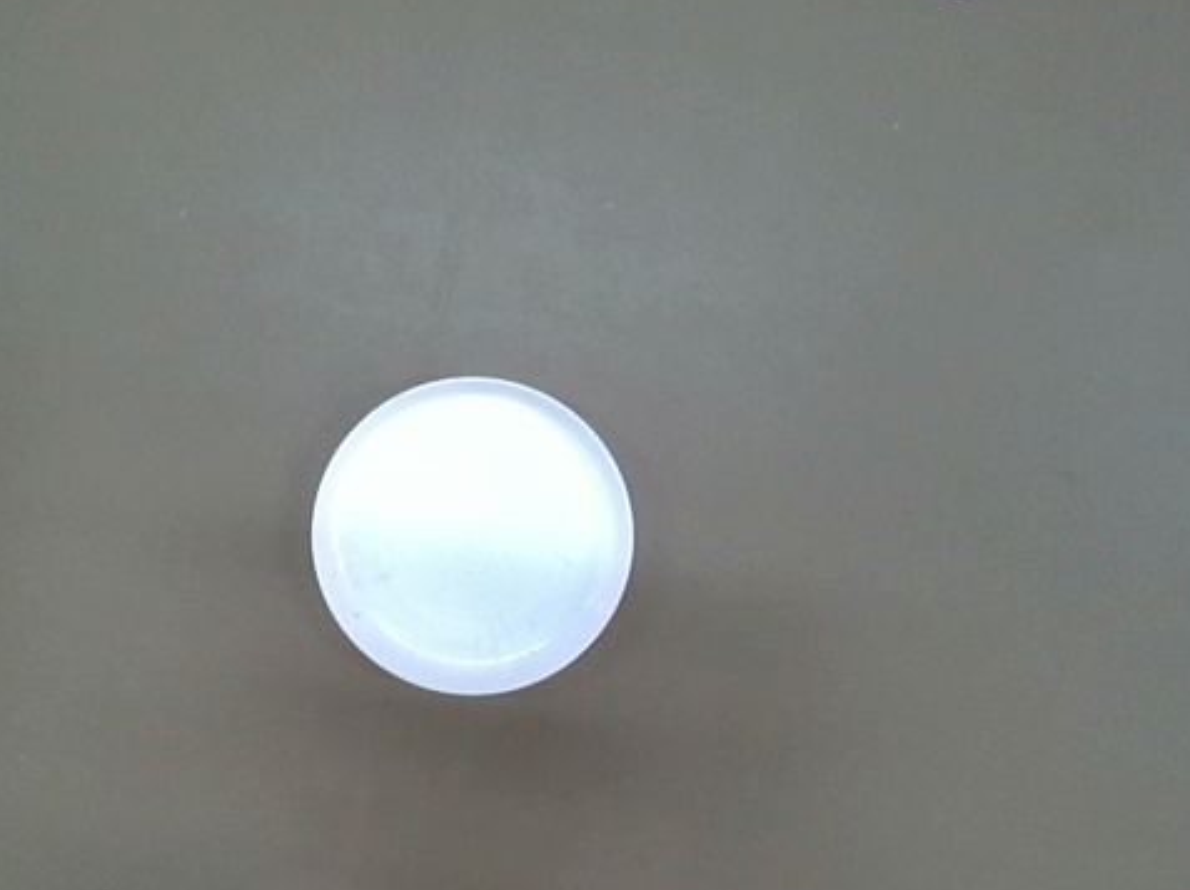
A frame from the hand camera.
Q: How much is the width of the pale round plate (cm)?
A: roughly 18.7 cm
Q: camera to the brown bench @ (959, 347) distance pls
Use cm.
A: roughly 54.4 cm
